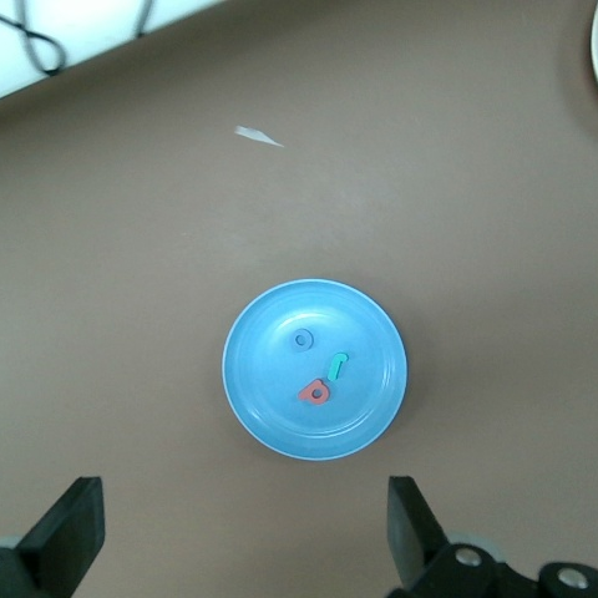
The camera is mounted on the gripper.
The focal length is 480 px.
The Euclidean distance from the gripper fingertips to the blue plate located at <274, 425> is 15.0in.
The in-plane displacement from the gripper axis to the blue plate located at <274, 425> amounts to 0.2in right and 4.1in down.
